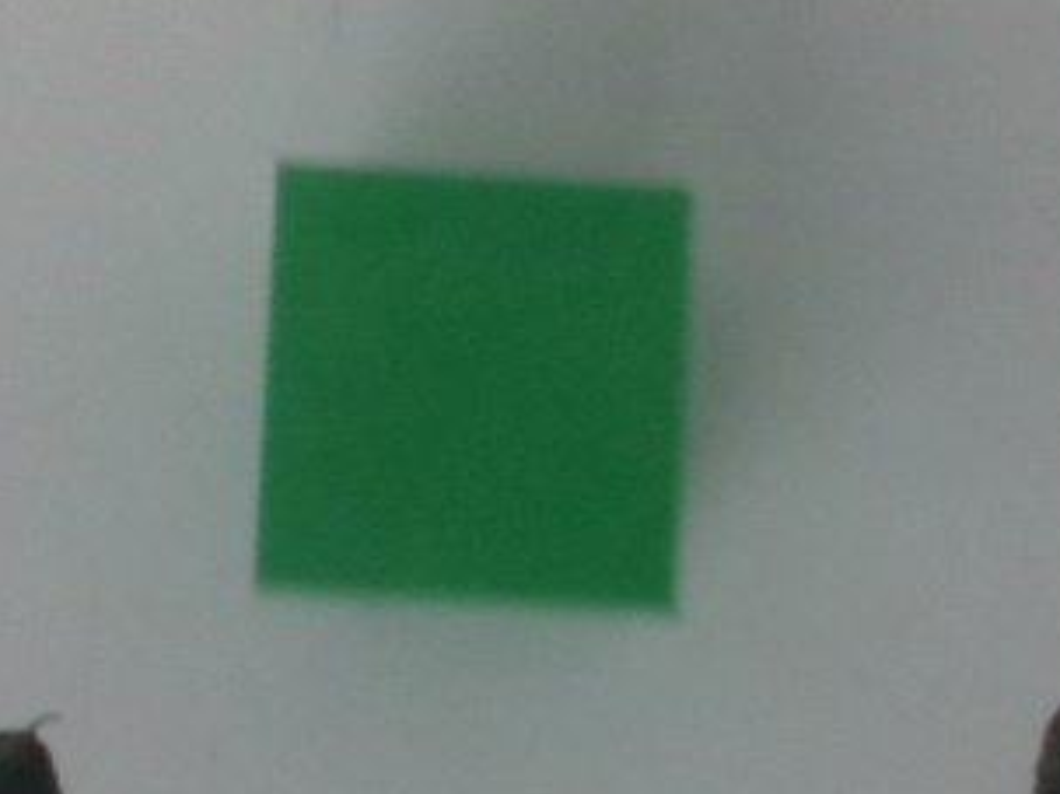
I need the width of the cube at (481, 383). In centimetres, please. 5.0
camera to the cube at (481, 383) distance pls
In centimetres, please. 18.1
